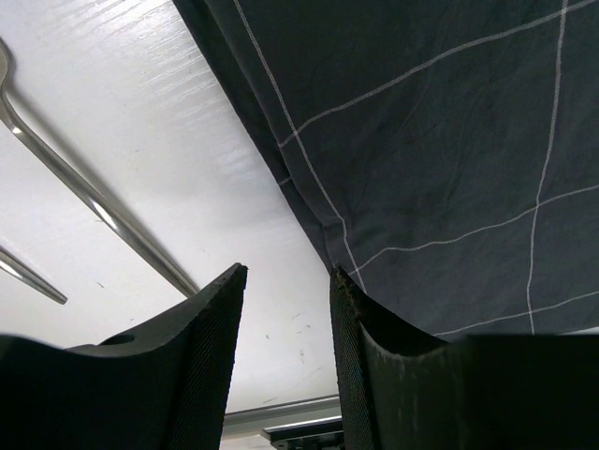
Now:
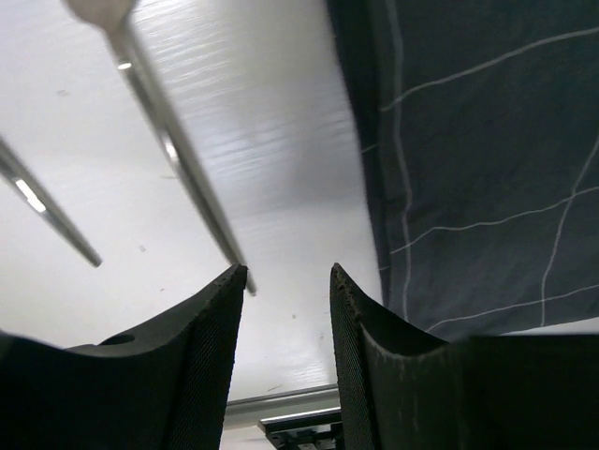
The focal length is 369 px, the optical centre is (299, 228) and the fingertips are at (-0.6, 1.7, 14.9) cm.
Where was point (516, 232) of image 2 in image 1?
[479, 247]
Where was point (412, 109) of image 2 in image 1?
[321, 137]
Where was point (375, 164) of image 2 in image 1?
[298, 195]
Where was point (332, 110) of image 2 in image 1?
[237, 147]
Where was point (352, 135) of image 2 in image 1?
[265, 168]
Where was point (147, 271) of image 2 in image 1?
[111, 304]
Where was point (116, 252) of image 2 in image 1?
[78, 290]
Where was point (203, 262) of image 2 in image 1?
[161, 294]
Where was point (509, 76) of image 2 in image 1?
[422, 92]
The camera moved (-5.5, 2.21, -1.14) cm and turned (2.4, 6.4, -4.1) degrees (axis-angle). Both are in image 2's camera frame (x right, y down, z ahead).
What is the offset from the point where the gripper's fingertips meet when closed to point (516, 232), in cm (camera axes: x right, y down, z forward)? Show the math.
Same point in image 1: (479, 247)
Lens distortion: small
With the camera's turn undone = (479, 247) rotated by (-2.4, -6.4, 4.1) degrees = (429, 272)
Shift in x = 429 - 516 = -87 px
Pixels from centre = 429 - 299 = 130 px
Depth = (focal length · move right - pixels from centre · move ahead) / shift = (369 · (-5.5) - 130 · (-1.14)) / (-87) = (-2029.5 - (-148.2)) / (-87) = -1881.3 / (-87) = 21.6 cm
Right of the camera = (x - centre x) · depth / focal length = (516 - 299) · 21.6 / 369 = 12.7 cm
Down from the camera = (y - centre y) · depth / focal length = (232 - 228) · 21.6 / 369 = 0.2 cm
Offset = (right, down, depth) - fingertips = (12.7, 0.2, 21.6) - (-0.6, 1.7, 14.9) = (13.3, -1.5, 6.7) cm
Between the fingers? no
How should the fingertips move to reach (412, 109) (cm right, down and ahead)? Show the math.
Same point in image 1: (321, 137)
Lens distortion: small
With the camera's turn undone = (321, 137) rotated by (-2.4, -6.4, 4.1) degrees = (286, 154)
Shift in x = 286 - 412 = -126 px
Pixels from centre = 286 - 299 = -13 px
Depth = (focal length · move right - pixels from centre · move ahead) / shift = (369 · (-5.5) - (-13) · (-1.14)) / (-126) = (-2029.5 - 14.82) / (-126) = -2044.32 / (-126) = 16.2 cm
Right of the camera = (x - centre x) · depth / focal length = (412 - 299) · 16.2 / 369 = 5.0 cm
Down from the camera = (y - centre y) · depth / focal length = (109 - 228) · 16.2 / 369 = -5.2 cm
Offset = (right, down, depth) - fingertips = (5.0, -5.2, 16.2) - (-0.6, 1.7, 14.9) = (5.6, -6.9, 1.3) cm
Between the fingers? no
